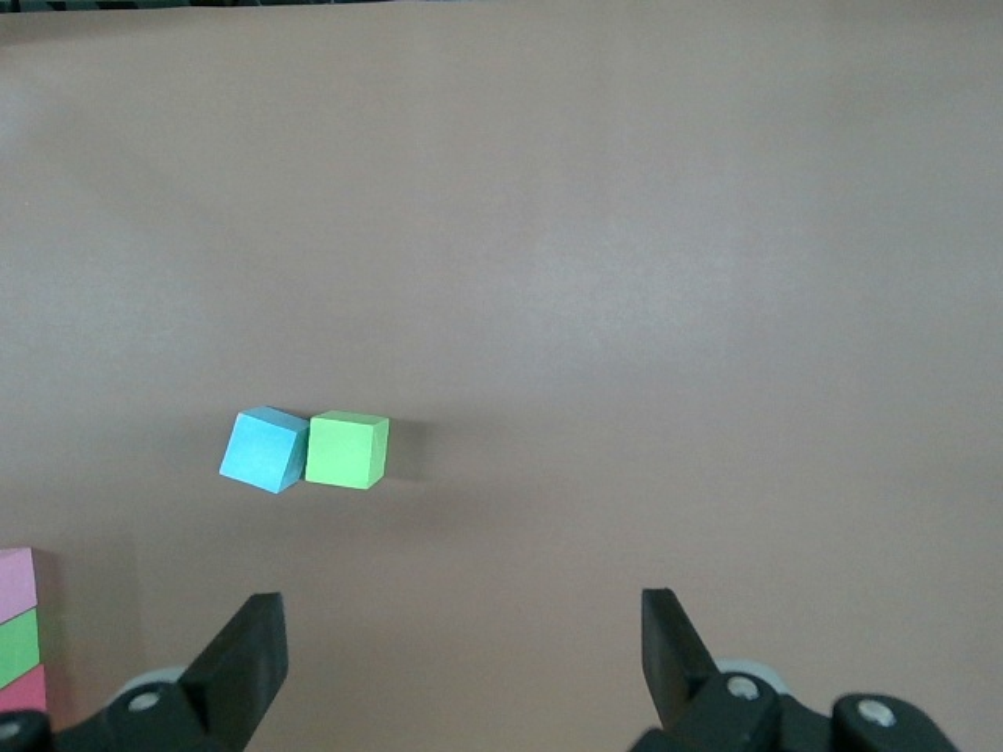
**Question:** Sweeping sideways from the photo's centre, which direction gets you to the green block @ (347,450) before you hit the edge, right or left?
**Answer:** left

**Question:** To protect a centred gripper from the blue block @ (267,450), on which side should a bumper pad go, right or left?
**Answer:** left

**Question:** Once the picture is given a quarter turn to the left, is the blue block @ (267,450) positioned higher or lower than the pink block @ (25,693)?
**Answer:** higher

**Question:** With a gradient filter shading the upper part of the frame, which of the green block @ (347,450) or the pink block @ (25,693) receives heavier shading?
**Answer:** the green block

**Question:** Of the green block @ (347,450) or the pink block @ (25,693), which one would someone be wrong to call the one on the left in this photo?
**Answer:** the green block

